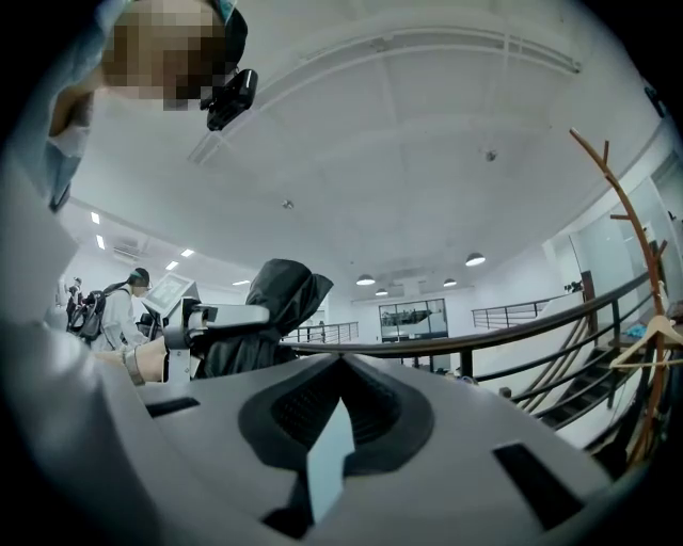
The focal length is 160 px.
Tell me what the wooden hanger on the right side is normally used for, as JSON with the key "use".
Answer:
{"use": "hanging clothes"}
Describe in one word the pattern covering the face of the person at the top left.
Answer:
Pixelated
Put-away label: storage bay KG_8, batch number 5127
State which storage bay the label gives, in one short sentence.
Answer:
The storage bay is KG_8.
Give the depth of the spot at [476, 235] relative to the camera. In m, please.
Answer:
4.25
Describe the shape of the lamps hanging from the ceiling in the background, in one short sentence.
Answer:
The lamps are dome-shaped.
